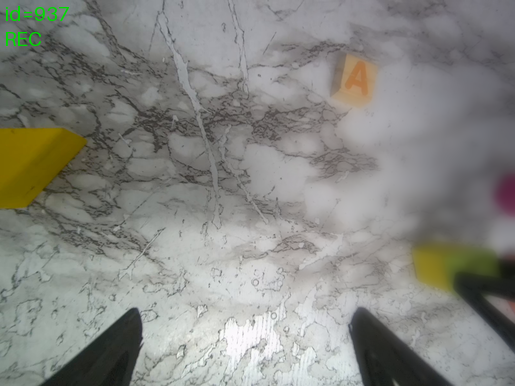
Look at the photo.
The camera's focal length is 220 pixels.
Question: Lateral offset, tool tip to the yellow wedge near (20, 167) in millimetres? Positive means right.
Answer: -124

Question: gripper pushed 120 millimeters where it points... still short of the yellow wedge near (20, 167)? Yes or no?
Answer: No

